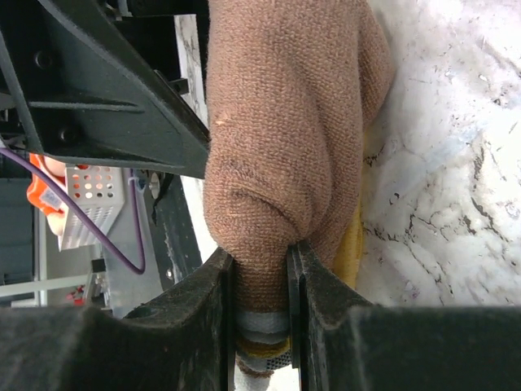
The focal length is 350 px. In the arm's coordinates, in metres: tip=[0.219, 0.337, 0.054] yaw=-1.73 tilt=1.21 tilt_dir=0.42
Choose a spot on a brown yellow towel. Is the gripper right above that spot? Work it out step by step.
Brown yellow towel: at (300, 65)
Spot straight below the gripper: (337, 235)
Gap right in the image ≈ 0.036 m, ignoring height (the point only appears left of the landing spot because of the viewpoint)
Gap up in the image ≈ 0.060 m
Image right, in the arm's axes = (cos(yaw), sin(yaw)) = (cos(-1.73), sin(-1.73)) = (-0.159, -0.987)
Image up, in the arm's axes = (-sin(yaw), cos(yaw)) = (0.987, -0.159)
Move = gap right × image right + gap up × image up = 0.036 × (-0.159, -0.987) + 0.060 × (0.987, -0.159) = (0.053, -0.045) m
Goal = tip + move = (0.219, 0.337) + (0.053, -0.045) = (0.272, 0.292) m
Length of the move = √(0.053² + (-0.045)²) = 0.070 m
Lined up (within 0.02 m)? 0.070 ≥ 0.02, so no
